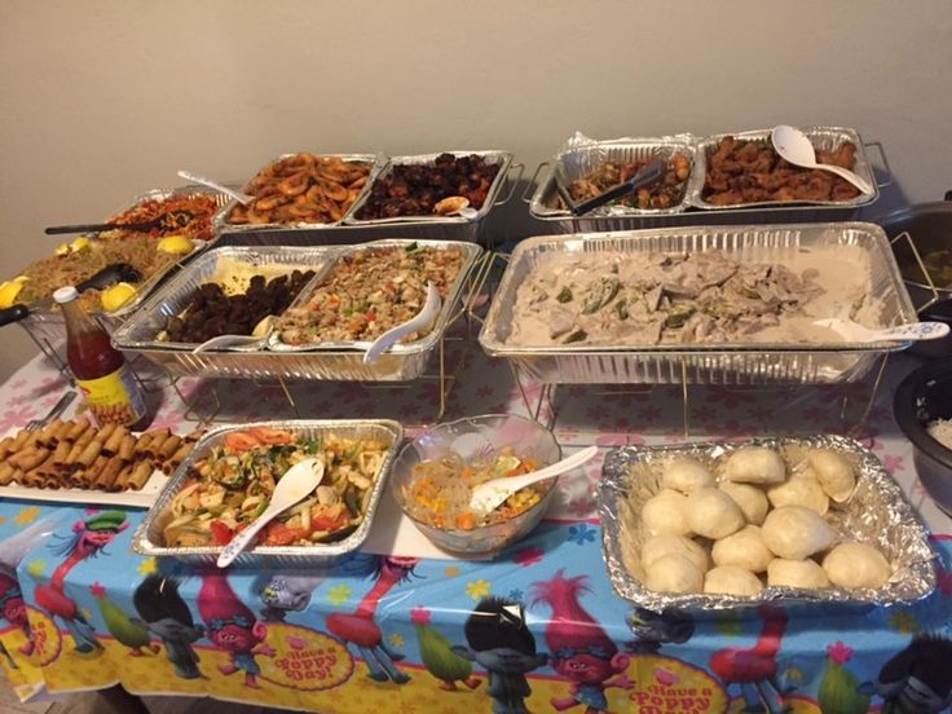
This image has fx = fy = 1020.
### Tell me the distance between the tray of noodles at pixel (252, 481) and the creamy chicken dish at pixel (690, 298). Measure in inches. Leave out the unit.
22.0

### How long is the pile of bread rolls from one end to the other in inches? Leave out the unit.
9.2

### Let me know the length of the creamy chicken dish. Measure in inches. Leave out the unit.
16.8

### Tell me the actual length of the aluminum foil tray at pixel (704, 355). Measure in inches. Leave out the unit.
18.9

